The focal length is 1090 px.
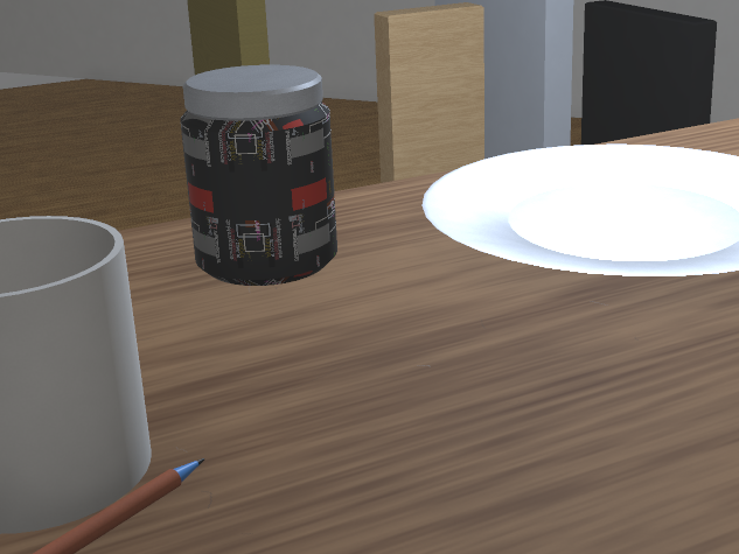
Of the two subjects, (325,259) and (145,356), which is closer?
(145,356)

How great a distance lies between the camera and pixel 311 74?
594mm

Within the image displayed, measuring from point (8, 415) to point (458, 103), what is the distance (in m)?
1.989

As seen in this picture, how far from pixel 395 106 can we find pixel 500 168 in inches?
60.00

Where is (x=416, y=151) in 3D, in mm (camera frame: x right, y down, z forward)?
(98, -266, 2292)

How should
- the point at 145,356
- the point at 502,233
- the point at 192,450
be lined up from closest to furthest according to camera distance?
the point at 192,450 → the point at 145,356 → the point at 502,233

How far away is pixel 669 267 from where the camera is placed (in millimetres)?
564

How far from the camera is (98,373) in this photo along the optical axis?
0.392m

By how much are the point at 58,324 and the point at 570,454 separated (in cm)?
19.8

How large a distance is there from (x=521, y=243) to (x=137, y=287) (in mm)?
217

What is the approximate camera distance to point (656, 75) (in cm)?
228.5

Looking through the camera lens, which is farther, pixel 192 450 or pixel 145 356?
pixel 145 356

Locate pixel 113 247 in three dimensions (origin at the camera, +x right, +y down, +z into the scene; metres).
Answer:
(-0.093, -0.011, 0.401)

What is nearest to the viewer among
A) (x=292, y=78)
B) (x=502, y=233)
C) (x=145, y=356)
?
(x=145, y=356)

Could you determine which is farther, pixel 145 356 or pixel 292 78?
pixel 292 78

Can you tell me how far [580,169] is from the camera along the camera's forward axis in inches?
29.23

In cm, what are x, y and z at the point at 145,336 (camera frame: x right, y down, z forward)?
(-11.1, 2.9, 54.5)

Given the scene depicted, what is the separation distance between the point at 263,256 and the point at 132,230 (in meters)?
0.143

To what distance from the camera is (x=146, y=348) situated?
0.533 meters

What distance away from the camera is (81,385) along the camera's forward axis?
15.22 inches

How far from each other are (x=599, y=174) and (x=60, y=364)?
17.95 inches

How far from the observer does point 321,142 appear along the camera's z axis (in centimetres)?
58.5

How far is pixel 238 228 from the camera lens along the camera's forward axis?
581mm
